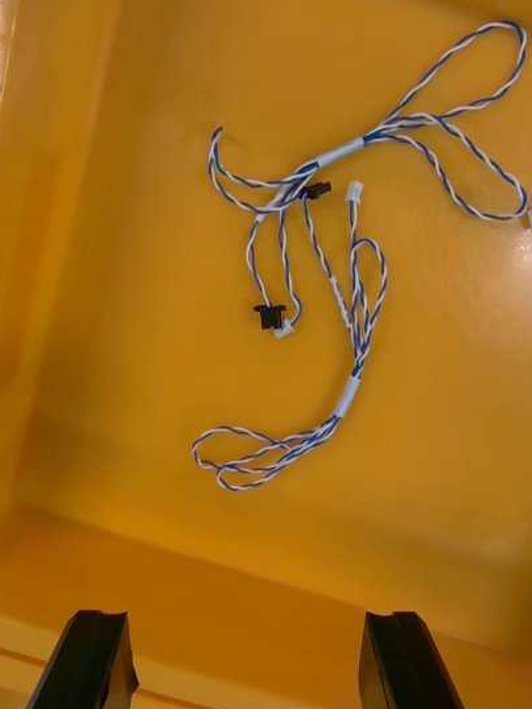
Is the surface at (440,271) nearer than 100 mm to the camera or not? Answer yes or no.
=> No.
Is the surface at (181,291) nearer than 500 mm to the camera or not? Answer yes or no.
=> Yes.
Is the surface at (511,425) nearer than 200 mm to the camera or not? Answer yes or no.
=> No.
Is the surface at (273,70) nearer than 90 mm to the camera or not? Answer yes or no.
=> No.
